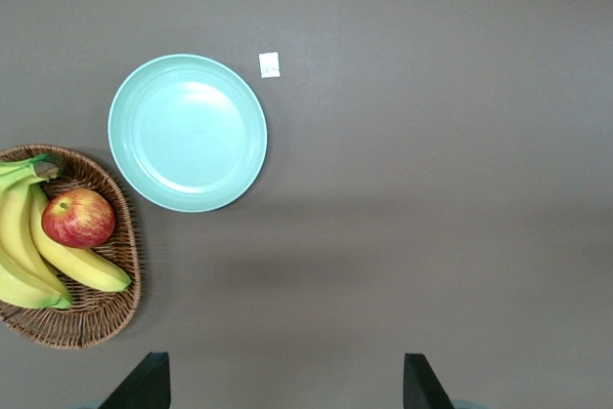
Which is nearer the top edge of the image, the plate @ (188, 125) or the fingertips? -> The plate @ (188, 125) is closer to the top edge than the fingertips.
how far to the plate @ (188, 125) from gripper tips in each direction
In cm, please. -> Move 15.3 centimetres to the left, 14.3 centimetres up and 36.6 centimetres forward.
